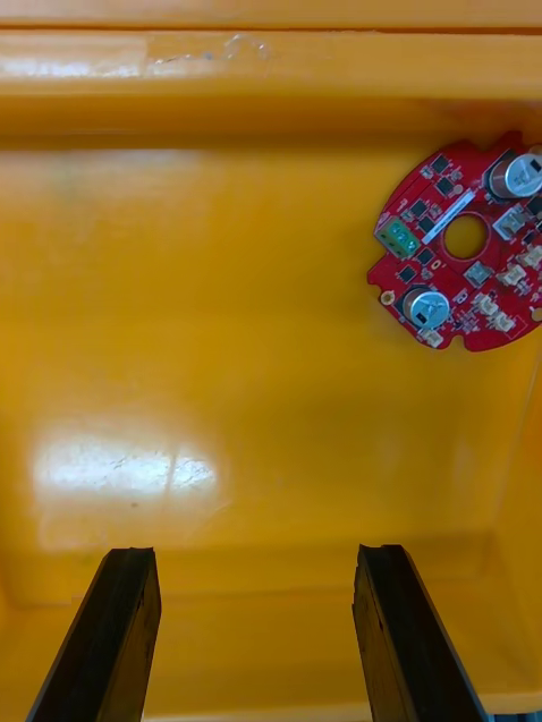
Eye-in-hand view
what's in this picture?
a red circuit board with a hole in the middle lies in the upper right of a shiny yellow-orange bin, with two dark gripper fingers at the bottom edge.
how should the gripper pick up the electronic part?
gently, by its edges
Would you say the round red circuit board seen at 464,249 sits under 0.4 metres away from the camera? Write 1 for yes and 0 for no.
1
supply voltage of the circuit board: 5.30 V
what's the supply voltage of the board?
5.30 V
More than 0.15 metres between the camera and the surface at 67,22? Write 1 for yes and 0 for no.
0
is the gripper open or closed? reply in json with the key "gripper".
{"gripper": "open"}
